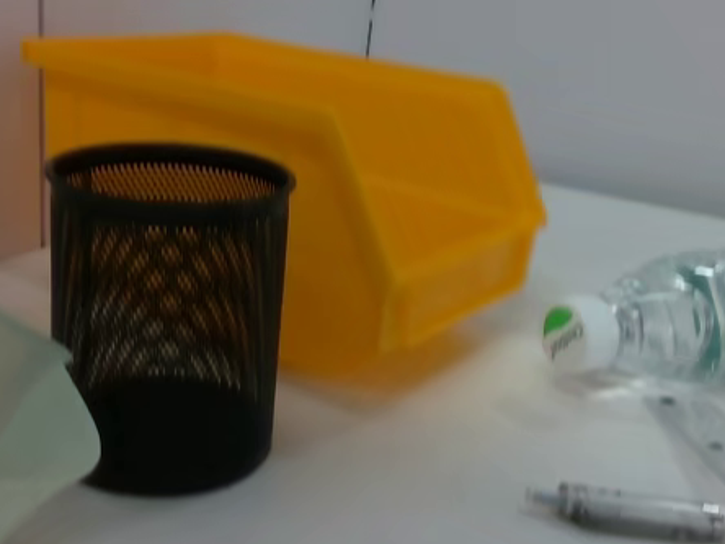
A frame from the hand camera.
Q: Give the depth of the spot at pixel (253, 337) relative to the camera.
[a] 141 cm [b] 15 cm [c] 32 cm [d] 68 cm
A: c
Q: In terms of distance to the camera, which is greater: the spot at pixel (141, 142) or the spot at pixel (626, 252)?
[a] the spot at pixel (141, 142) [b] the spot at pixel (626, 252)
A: b
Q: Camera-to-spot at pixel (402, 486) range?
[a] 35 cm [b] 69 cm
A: a
